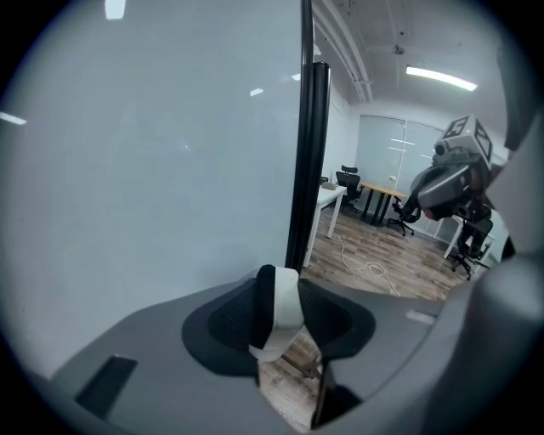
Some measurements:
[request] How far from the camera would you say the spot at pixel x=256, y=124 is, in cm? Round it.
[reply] about 7 cm
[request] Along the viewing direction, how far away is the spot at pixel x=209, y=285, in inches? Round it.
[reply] about 3 in
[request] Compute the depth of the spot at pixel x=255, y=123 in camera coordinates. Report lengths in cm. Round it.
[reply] about 7 cm
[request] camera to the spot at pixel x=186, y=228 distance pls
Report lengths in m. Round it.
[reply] about 0.06 m
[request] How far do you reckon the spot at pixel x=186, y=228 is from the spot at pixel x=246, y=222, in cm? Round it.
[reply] about 4 cm
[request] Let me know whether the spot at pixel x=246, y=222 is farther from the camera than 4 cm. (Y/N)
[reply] Y
